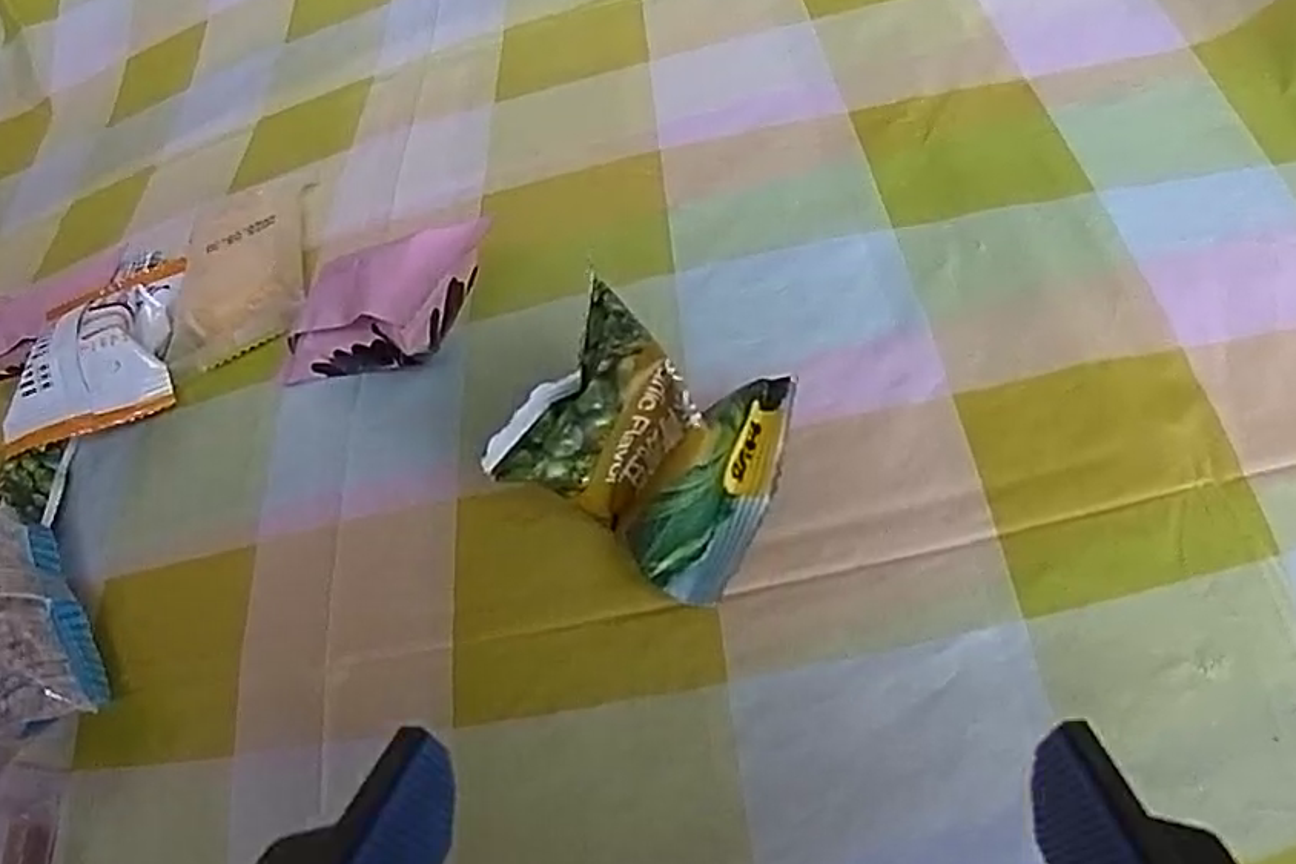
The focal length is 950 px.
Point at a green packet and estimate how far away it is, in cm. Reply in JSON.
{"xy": [608, 435], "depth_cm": 17.2}
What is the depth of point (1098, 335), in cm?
20.6
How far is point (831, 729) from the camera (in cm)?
16.9
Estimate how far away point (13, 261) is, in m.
0.336
